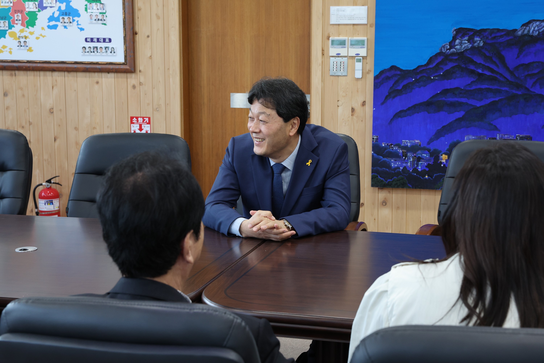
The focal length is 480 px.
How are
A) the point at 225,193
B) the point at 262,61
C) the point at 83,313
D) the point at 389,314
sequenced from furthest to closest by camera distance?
the point at 262,61, the point at 225,193, the point at 389,314, the point at 83,313

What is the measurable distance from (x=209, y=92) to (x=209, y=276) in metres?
2.81

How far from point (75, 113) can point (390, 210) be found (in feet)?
8.75

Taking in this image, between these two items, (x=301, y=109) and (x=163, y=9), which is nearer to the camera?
(x=301, y=109)

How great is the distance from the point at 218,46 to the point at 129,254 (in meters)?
3.31

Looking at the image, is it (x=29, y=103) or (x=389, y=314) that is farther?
(x=29, y=103)

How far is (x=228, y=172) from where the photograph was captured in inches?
84.4

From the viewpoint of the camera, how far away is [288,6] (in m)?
3.72

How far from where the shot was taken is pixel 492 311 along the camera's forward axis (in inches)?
29.3

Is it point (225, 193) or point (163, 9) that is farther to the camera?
point (163, 9)

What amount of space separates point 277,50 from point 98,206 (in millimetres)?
3176

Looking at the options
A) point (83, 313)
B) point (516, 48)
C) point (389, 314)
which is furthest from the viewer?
point (516, 48)

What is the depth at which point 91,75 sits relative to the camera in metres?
3.92

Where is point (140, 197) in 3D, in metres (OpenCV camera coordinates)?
(-0.20, 0.03, 0.75)

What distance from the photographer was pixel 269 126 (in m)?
2.08

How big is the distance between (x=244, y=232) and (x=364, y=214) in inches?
82.0

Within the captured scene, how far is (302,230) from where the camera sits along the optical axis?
1748 mm

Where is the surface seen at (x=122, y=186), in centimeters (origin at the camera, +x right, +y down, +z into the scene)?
(-24, 1, 76)

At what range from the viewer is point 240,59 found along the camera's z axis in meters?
3.85

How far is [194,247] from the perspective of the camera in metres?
0.90

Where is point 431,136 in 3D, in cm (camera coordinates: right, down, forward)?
(114, -32, 343)

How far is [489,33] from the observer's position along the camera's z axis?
325 centimetres

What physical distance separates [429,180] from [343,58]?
1083 mm
